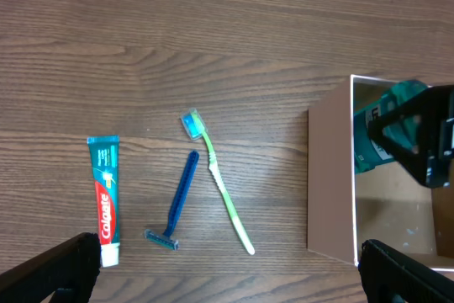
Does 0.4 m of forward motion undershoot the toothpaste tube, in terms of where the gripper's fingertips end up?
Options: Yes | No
No
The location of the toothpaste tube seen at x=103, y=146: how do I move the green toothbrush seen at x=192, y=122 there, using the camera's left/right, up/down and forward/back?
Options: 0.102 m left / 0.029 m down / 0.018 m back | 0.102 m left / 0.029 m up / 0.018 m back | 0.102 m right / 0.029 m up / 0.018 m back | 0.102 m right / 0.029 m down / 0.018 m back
0.102 m left / 0.029 m down / 0.018 m back
